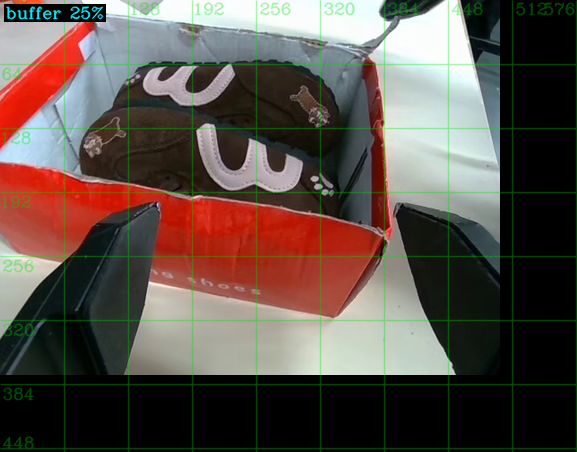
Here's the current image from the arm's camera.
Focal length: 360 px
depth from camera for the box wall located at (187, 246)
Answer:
The distance between the lens and the box wall located at (187, 246) is 0.168 m.
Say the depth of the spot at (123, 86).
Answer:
The estimated depth of the spot at (123, 86) from the camera is 0.241 m.
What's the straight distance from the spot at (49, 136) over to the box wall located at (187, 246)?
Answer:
The distance separating the spot at (49, 136) and the box wall located at (187, 246) is roughly 0.114 m.
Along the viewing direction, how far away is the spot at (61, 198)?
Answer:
The camera is separated from the spot at (61, 198) by 0.155 m.
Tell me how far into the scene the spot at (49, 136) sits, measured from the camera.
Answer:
The spot at (49, 136) appears at a camera distance of 0.209 m.
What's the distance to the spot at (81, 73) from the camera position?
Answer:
Along the camera's viewing axis, the spot at (81, 73) is 0.229 m out.
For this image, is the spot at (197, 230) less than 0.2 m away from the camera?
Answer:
Yes.
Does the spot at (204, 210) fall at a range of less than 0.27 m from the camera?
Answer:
Yes.
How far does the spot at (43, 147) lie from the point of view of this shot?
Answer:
The depth of the spot at (43, 147) is 0.204 m.
